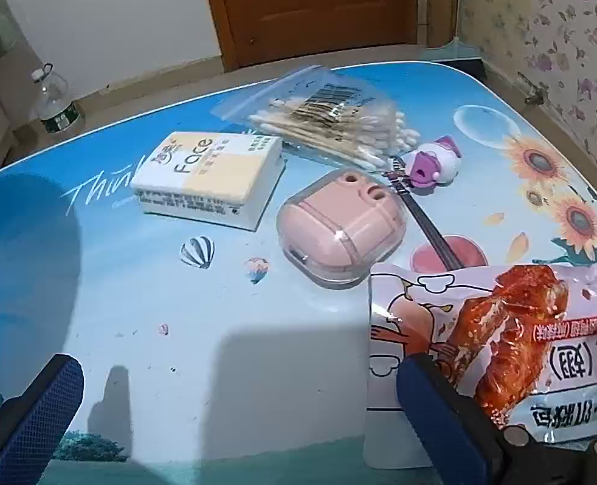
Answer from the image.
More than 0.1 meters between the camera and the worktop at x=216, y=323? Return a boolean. true
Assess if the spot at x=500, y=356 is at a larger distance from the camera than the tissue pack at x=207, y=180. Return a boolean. false
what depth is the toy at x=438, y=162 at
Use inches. 6.7
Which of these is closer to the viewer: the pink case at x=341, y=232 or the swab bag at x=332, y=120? pink case
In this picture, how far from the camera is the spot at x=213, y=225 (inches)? 6.8
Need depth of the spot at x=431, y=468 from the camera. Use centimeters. 10.0
